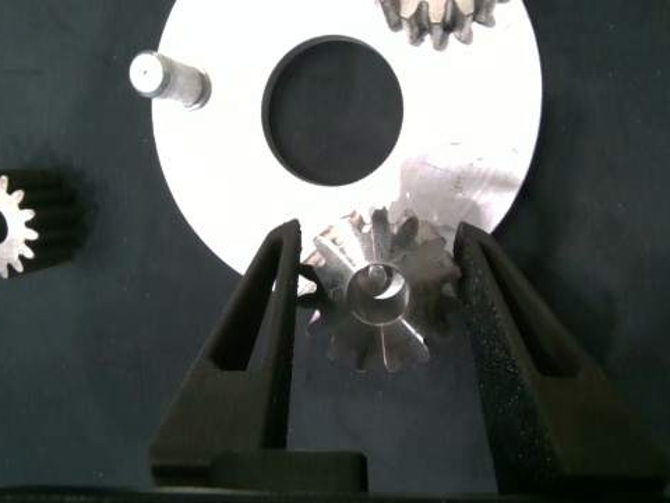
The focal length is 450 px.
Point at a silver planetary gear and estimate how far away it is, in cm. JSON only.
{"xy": [14, 225], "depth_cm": 17.1}
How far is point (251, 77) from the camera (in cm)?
15.9
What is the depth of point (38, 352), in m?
0.208
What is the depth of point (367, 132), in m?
0.161
